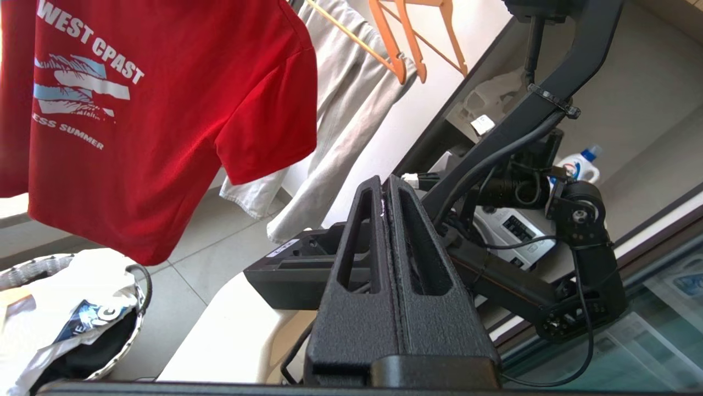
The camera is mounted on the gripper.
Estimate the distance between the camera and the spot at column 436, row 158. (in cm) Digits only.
175.5
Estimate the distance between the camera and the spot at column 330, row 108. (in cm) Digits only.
100.6
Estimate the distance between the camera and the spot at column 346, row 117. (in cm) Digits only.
98.9
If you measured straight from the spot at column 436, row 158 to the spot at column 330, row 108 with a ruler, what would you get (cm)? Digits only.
88.8
